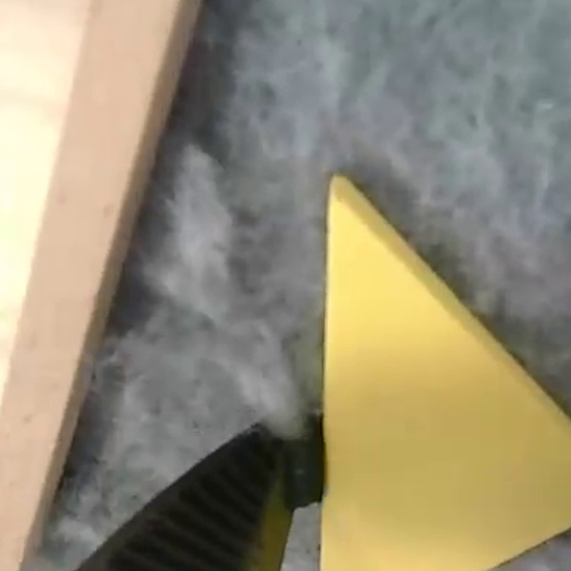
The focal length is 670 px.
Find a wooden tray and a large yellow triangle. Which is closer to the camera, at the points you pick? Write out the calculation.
Wooden tray: at (28, 73), depth ≈ 8.9 cm
Large yellow triangle: at (457, 466), depth ≈ 11.4 cm
Comparison: 8.9 < 11.4
Closer to the camera: wooden tray
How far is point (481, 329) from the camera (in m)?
0.10
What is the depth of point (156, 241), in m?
0.10
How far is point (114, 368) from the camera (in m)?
0.11
